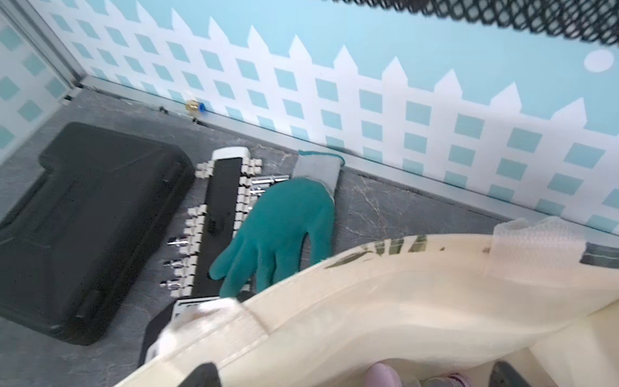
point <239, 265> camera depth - 434 mm
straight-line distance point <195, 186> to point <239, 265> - 154 mm
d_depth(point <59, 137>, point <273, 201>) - 74 mm
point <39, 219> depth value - 474 mm
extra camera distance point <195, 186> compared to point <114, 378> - 109 mm
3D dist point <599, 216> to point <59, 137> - 707 mm
